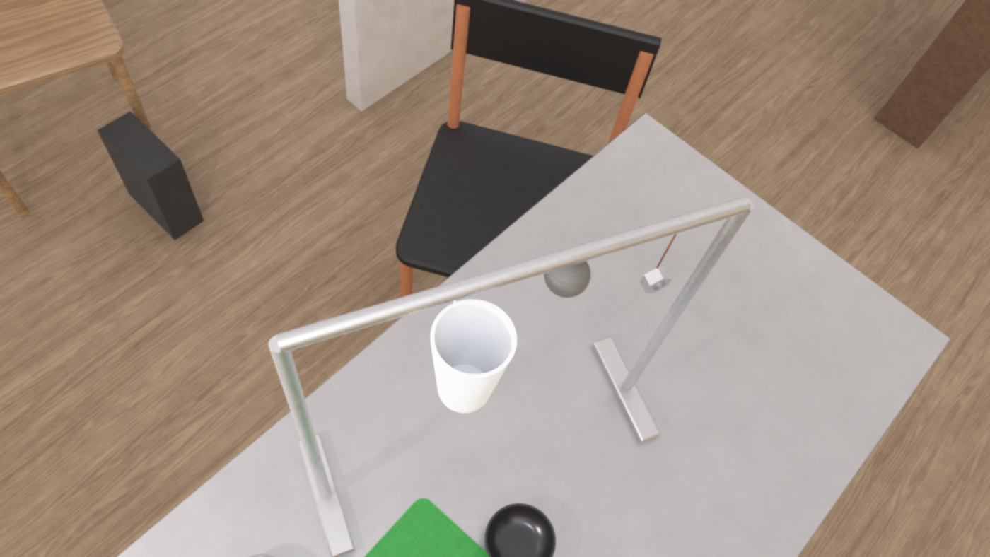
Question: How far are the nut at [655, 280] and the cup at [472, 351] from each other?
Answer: 0.198 m

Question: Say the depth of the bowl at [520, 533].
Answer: 1.023 m

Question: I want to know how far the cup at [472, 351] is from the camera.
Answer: 0.753 m

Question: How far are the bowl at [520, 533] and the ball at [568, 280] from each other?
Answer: 0.458 m

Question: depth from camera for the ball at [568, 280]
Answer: 0.704 m

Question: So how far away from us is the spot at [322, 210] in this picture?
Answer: 2.289 m

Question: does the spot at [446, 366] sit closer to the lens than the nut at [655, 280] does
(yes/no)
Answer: yes

